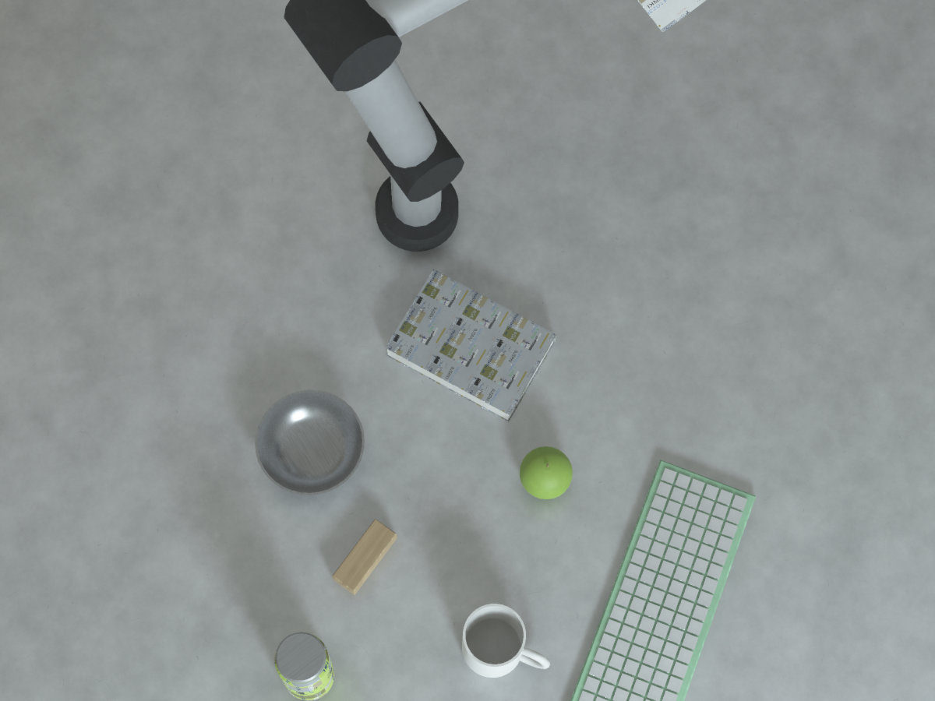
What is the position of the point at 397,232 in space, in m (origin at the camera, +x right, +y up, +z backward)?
(-0.092, 0.156, -2.374)

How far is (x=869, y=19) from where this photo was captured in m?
2.52

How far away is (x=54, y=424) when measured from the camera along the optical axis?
231.9 centimetres

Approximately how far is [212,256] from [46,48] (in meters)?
0.39

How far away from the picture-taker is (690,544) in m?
2.26

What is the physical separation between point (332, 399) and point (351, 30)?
63.3cm

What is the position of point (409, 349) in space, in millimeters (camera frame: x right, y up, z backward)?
(-75, 2, -2327)

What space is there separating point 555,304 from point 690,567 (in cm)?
39.3

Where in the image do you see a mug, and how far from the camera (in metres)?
(497, 642), 2.234 metres

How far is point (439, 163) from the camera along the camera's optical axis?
7.160 ft

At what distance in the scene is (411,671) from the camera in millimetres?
2225

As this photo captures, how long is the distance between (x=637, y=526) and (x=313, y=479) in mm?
417

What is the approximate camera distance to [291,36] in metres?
2.50

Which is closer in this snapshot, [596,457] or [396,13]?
[396,13]

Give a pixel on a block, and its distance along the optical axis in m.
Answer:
(365, 557), 2.241 m

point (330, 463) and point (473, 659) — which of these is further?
point (330, 463)

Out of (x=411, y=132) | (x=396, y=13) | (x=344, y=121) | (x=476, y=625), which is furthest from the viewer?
(x=344, y=121)

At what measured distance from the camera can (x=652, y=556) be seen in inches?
88.92

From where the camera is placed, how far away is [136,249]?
2398mm
